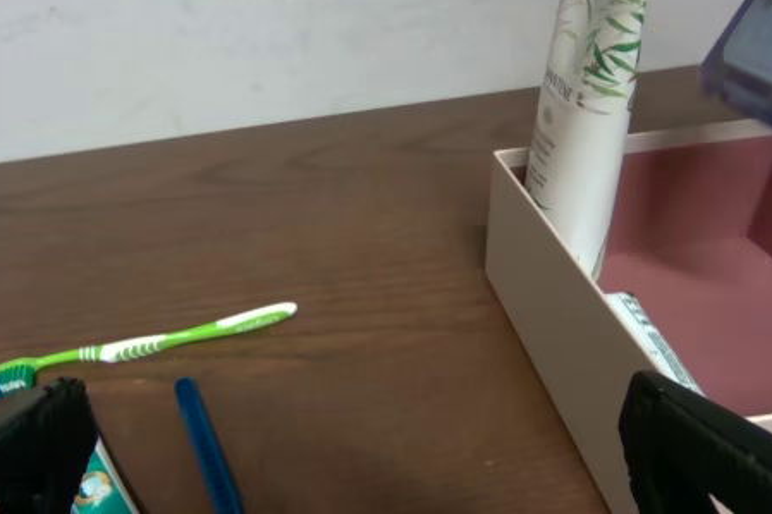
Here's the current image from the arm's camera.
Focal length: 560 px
Prompt: Is a small leftward camera yaw a good way to centre the white plastic tube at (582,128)?
Response: no

Prompt: Gust hitting the white plastic tube on its outward-facing side: would it move left or right in the photo?
Response: left

